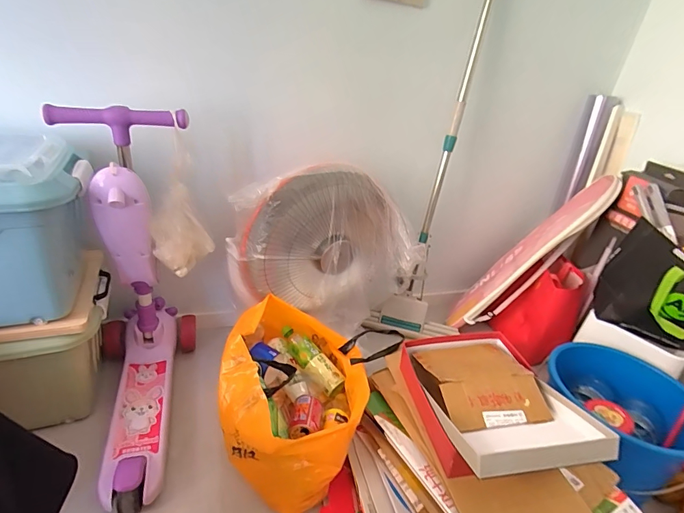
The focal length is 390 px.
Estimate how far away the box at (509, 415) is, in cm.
75.0
